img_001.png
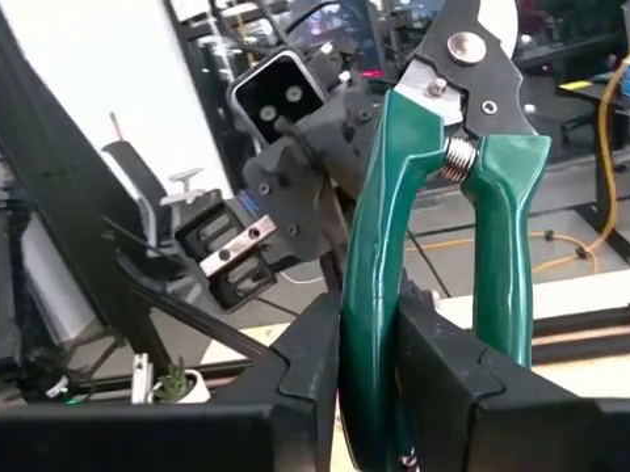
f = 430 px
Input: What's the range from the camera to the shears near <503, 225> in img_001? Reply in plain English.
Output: In camera coordinates, the shears near <503, 225> in img_001 has a depth of 11.1 cm.
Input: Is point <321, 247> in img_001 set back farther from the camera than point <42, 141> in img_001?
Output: No.
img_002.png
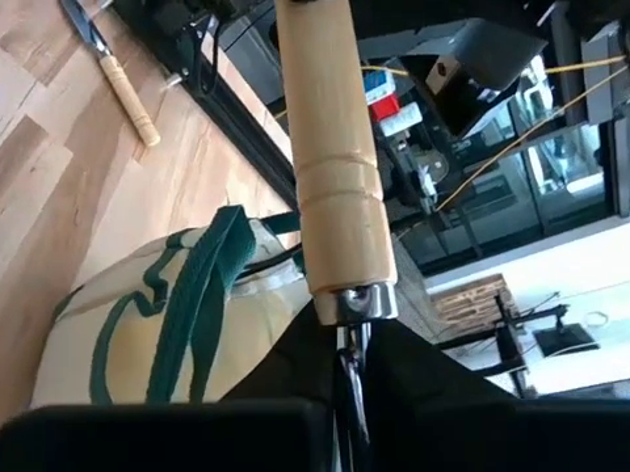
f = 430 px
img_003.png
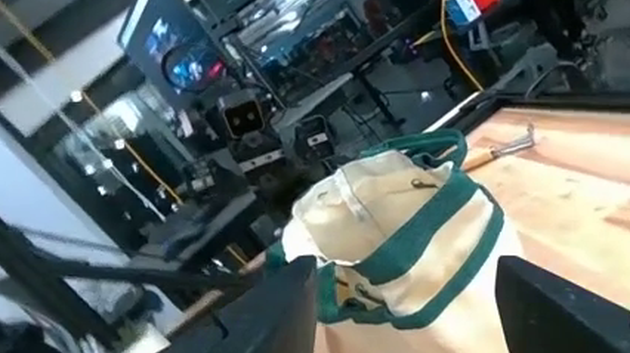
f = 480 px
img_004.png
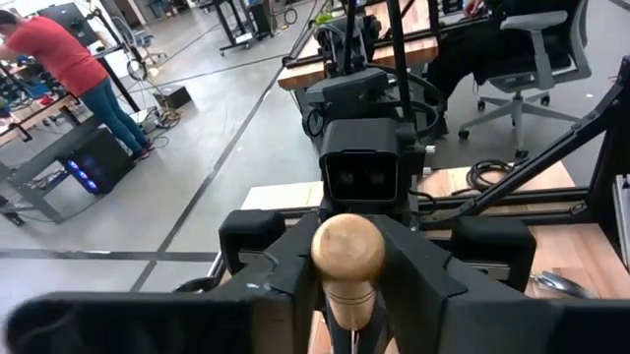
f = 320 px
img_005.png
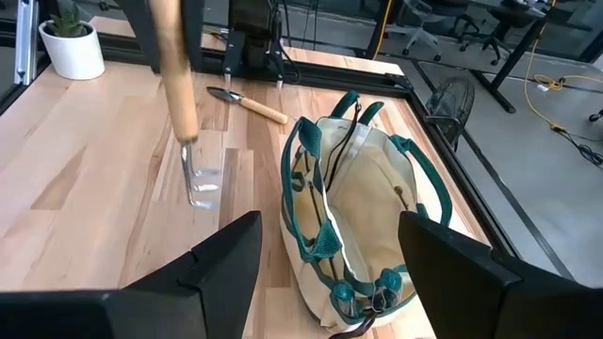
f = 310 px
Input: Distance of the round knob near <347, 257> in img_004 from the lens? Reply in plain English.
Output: The round knob near <347, 257> in img_004 appears at a camera distance of 7.0 cm.
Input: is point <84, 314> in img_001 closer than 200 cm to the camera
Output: No.
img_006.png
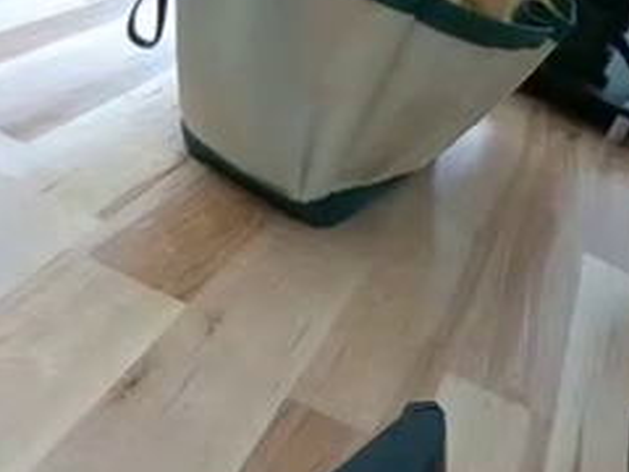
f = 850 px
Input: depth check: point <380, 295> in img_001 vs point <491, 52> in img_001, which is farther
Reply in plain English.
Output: Between point <491, 52> in img_001 and point <380, 295> in img_001, the one that lies farther from the camera is point <491, 52> in img_001.
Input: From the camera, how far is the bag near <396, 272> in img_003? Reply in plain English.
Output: The bag near <396, 272> in img_003 sits 25.9 cm from the camera.
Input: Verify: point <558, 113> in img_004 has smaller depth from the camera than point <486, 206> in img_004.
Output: No.
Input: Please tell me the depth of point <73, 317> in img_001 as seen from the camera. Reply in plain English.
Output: Point <73, 317> in img_001 sits 287.2 cm from the camera.
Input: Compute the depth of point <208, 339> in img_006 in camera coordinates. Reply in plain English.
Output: By my estimate, point <208, 339> in img_006 is 28.3 cm from the camera.
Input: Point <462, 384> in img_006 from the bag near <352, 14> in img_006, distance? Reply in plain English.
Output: The distance from point <462, 384> in img_006 to the bag near <352, 14> in img_006 is 13.7 cm.
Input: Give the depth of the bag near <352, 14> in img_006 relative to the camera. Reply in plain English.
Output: The distance from the camera to the bag near <352, 14> in img_006 is 30.5 cm.
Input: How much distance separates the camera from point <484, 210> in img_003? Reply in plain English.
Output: The distance from the camera to point <484, 210> in img_003 is 27.5 cm.
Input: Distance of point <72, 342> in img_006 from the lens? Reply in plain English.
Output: The depth of point <72, 342> in img_006 is 26.4 cm.
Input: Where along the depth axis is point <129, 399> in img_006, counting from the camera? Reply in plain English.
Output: From where the picture was taken, point <129, 399> in img_006 is about 25.1 cm away.
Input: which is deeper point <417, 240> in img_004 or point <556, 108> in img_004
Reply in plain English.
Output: Of the pair point <417, 240> in img_004 and point <556, 108> in img_004, the one farther out is point <556, 108> in img_004.
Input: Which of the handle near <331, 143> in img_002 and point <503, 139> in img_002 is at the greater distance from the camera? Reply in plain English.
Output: Between the handle near <331, 143> in img_002 and point <503, 139> in img_002, the object deeper in the scene is point <503, 139> in img_002.
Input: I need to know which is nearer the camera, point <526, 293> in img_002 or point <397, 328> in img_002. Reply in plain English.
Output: Between point <526, 293> in img_002 and point <397, 328> in img_002, the one closer to the camera is point <397, 328> in img_002.
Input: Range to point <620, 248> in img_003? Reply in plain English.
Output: The range from the camera to point <620, 248> in img_003 is 32.8 cm.
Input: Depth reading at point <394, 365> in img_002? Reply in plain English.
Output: Along the camera's viewing axis, point <394, 365> in img_002 is 6.8 cm out.
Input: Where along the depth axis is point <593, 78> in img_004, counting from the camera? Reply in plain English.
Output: Looking through the camera, point <593, 78> in img_004 is about 210.4 cm away.
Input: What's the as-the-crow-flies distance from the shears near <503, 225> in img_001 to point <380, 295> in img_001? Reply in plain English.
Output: The vector from the shears near <503, 225> in img_001 to point <380, 295> in img_001 has a length of 4.2 cm.
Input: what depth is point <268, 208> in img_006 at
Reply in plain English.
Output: Point <268, 208> in img_006 sits 36.2 cm from the camera.
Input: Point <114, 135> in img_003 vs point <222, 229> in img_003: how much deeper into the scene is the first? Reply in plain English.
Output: Measured from the camera, point <114, 135> in img_003 sits behind point <222, 229> in img_003 by 255.4 cm.
